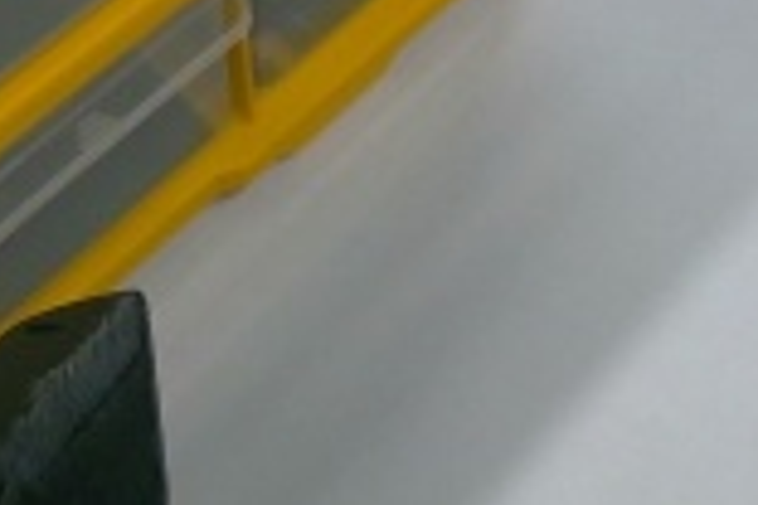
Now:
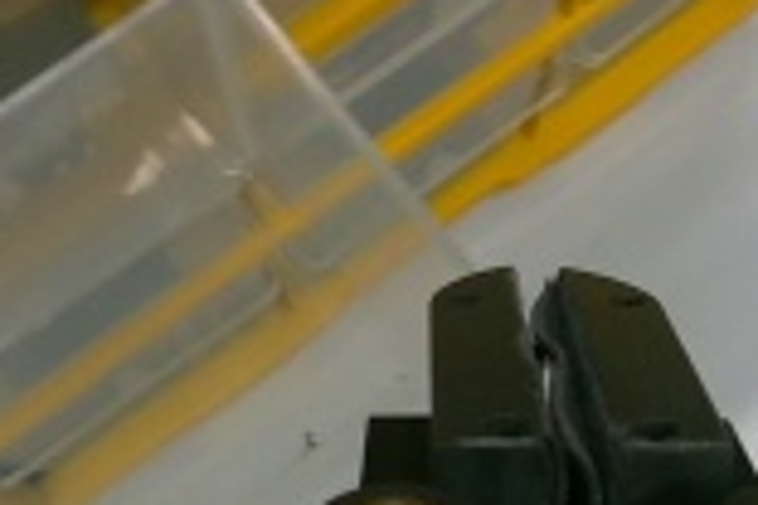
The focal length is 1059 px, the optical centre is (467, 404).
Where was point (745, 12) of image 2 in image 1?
out of view
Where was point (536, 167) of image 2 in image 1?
[266, 158]
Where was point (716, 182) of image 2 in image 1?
[489, 152]
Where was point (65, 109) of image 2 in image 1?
out of view
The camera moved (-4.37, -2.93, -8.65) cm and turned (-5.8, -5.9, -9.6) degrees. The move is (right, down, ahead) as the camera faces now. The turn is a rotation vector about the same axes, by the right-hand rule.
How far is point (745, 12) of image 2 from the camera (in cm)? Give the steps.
Same point in image 1: out of view, so can't triangulate
Depth ≈ 46.3 cm
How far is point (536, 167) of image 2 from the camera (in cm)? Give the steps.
Same point in image 1: (266, 158)
Lens distortion: small
Without the rotation = (266, 158) rotated by (5.8, 5.9, 9.6) degrees = (426, 24)
Shift in y = 24 - 167 = -143 px
Pixels from centre = 24 - 404 = -380 px
Depth = (focal length * move down - pixels from centre * move ahead) / shift = (1059 * (-2.93) - (-380) * (-8.65)) / (-143) = (-3102.87 - 3287) / (-143) = -6389.87 / (-143) = 44.7 cm
